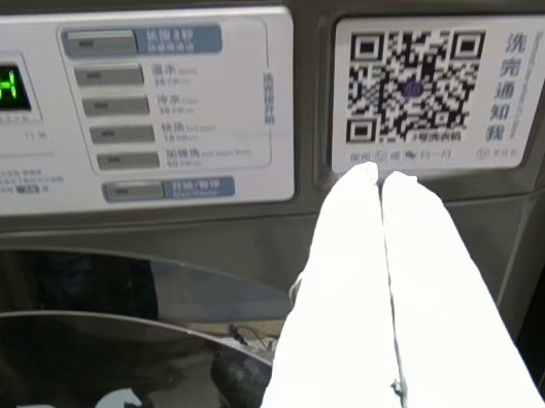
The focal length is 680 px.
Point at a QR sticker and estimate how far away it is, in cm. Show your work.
Pixel: (416, 90)
Endpoints: (333, 95), (541, 95)
Size in the image = 541 - 333 = 208 px
True size ~ 10.0 cm
Depth = focal length * true size / size in the image = 680 * 10.0 / 208 = 32.7 cm
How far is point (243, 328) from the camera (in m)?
0.432
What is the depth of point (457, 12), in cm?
28.7
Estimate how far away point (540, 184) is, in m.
0.371
